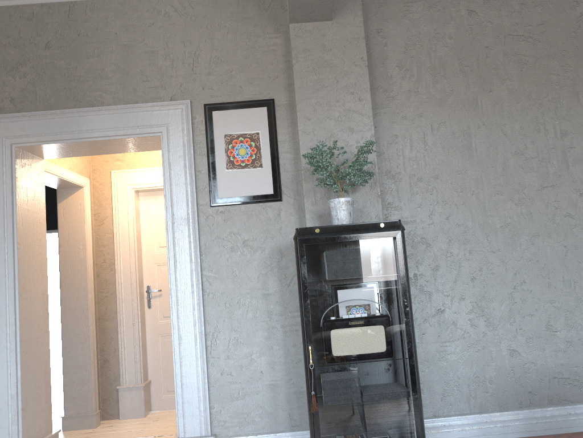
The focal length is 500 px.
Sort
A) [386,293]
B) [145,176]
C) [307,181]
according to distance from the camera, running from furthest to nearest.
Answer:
[145,176]
[307,181]
[386,293]

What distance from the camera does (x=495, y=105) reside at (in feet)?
10.9

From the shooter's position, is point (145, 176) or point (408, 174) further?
point (145, 176)

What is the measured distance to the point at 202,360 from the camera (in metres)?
3.09

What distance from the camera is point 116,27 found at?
10.9ft

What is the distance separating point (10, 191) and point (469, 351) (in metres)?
3.06

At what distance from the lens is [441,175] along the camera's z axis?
326 cm

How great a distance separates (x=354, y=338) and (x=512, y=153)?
1.68m

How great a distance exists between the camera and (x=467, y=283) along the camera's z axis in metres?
3.19

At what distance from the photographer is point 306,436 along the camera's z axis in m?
3.04

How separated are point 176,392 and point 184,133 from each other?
5.30ft

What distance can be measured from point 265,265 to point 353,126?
1.02 metres

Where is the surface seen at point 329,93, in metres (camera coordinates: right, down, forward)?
(0.10, -0.77, 3.10)

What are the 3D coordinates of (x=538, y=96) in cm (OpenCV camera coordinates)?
(149, -81, 333)

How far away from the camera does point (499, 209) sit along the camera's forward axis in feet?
10.6

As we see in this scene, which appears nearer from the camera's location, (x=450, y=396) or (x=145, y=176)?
(x=450, y=396)

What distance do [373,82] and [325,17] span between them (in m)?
0.52

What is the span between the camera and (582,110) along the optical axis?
10.9 feet

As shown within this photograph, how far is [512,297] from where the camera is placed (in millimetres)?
3188

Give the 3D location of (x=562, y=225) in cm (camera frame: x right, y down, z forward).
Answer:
(160, 4, 324)

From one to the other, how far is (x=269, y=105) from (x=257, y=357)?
5.25 feet

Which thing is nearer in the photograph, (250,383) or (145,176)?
(250,383)

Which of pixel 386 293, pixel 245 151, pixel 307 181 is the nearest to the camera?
pixel 386 293
